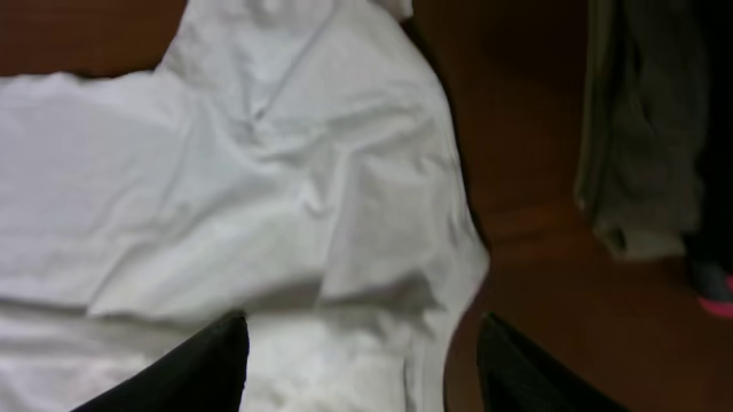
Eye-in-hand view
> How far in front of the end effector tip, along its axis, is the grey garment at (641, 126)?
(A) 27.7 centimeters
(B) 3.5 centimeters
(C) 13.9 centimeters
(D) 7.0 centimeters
C
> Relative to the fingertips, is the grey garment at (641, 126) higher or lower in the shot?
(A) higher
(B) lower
A
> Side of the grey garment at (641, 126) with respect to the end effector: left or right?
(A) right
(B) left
A
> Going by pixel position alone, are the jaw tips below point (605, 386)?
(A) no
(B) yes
A
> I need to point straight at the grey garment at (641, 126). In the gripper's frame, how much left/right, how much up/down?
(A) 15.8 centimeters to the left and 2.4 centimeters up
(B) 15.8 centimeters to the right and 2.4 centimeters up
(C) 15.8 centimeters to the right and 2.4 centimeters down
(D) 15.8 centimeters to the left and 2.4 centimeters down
B
